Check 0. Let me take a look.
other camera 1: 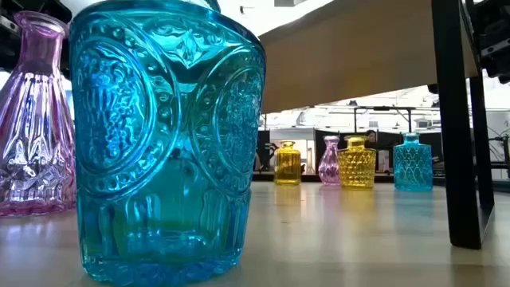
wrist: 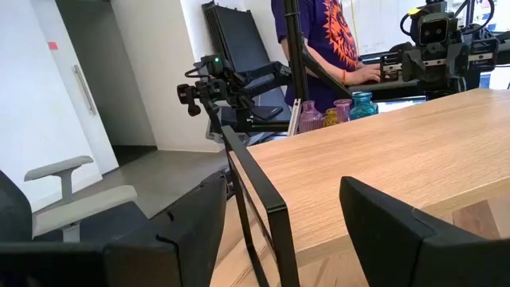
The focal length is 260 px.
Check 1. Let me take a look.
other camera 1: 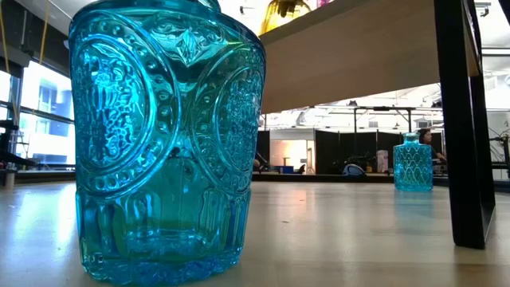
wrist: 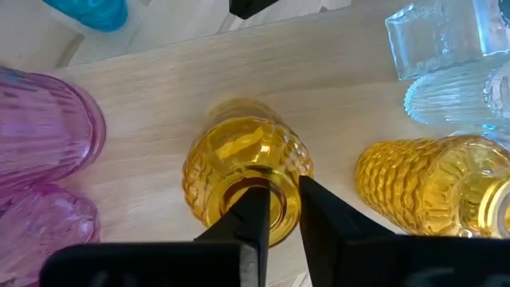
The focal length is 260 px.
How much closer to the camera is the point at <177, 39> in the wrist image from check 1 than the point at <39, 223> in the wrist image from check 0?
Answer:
28.8 cm
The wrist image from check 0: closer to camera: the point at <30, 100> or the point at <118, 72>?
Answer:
The point at <30, 100>
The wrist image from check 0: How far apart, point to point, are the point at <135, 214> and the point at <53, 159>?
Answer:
Roughly 237.8 cm
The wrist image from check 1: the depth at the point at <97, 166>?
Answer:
Roughly 17.5 cm
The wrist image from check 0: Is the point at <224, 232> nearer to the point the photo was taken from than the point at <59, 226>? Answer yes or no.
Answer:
Yes
